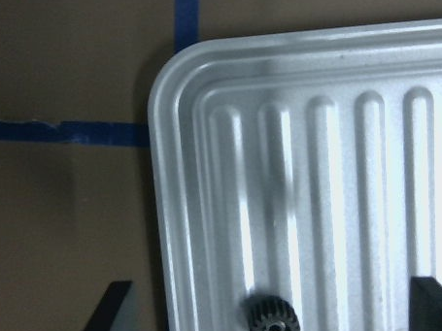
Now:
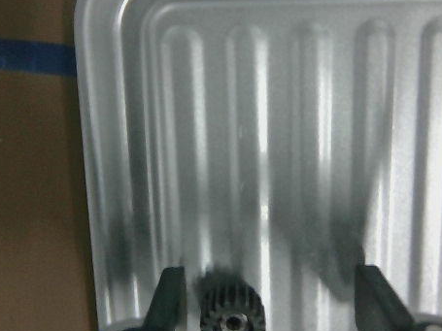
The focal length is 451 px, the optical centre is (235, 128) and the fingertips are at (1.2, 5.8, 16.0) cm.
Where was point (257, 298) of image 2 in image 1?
[292, 309]
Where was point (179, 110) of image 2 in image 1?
[224, 167]
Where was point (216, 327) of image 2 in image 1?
out of view
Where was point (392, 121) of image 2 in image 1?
[386, 165]
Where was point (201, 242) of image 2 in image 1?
[245, 268]
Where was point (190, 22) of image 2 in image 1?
[230, 102]
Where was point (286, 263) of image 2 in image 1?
[312, 280]
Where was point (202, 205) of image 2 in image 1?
[245, 239]
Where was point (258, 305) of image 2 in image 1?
[293, 314]
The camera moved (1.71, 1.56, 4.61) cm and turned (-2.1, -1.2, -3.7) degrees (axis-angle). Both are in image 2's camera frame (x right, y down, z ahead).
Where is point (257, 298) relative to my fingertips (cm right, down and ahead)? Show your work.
In image 1: (292, 309)
Lens distortion: small
Corrected for the turn = (292, 309) rotated by (2.1, 1.2, 3.7) degrees = (290, 294)
Shift in x = 290 - 257 = 33 px
Pixels from centre = 290 - 235 = 55 px
Depth = (focal length * move right - pixels from centre * move ahead) / shift = (451 * 1.71 - 55 * 4.61) / 33 = (771.21 - 253.55) / 33 = 517.66 / 33 = 15.7 cm
Right of the camera = (x - centre x) * depth / focal length = (257 - 235) * 15.7 / 451 = 0.8 cm
Down from the camera = (y - centre y) * depth / focal length = (298 - 128) * 15.7 / 451 = 5.9 cm
From the fingertips = (right, down, depth) - fingertips = (0.8, 5.9, 15.7) - (1.2, 5.8, 16.0) = (-0.4, 0.1, -0.3) cm
Between the fingers? yes
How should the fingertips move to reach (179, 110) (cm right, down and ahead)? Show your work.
In image 1: (224, 167)
Lens distortion: small
Corrected for the turn = (224, 167) rotated by (2.1, 1.2, 3.7) degrees = (232, 150)
Shift in x = 232 - 179 = 53 px
Pixels from centre = 232 - 235 = -3 px
Depth = (focal length * move right - pixels from centre * move ahead) / shift = (451 * 1.71 - (-3) * 4.61) / 53 = (771.21 - (-13.83)) / 53 = 785.04 / 53 = 14.8 cm
Right of the camera = (x - centre x) * depth / focal length = (179 - 235) * 14.8 / 451 = -1.8 cm
Down from the camera = (y - centre y) * depth / focal length = (110 - 128) * 14.8 / 451 = -0.6 cm
From the fingertips = (right, down, depth) - fingertips = (-1.8, -0.6, 14.8) - (1.2, 5.8, 16.0) = (-3.0, -6.4, -1.2) cm
Between the fingers? no
